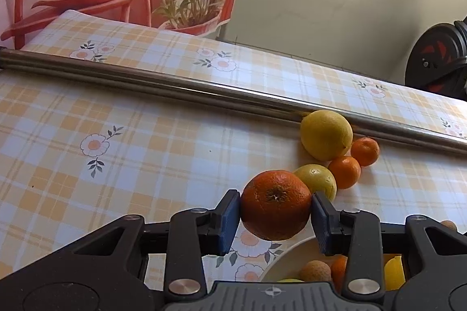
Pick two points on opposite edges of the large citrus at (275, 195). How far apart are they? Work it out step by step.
True size ≈ 3.2 cm
Endpoints: (275, 170), (275, 240)
Size in the image = 240 - 170 = 70 px
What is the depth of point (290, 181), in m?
0.134
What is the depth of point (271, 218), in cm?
12.6
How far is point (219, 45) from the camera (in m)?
0.492
